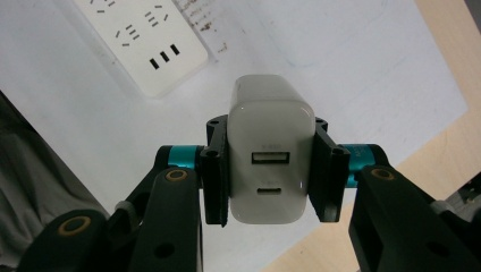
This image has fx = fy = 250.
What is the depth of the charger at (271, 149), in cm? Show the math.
Real size ≈ 3.1 cm
Edges: (229, 149), (311, 149)
Size in pixels = 311 − 229 = 82 px
Depth = focal length × real size ÷ size in pixels = 250 × 3.1 ÷ 82 = 9.5 cm
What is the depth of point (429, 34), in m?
0.350
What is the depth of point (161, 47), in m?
0.273
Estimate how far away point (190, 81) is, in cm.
30.8
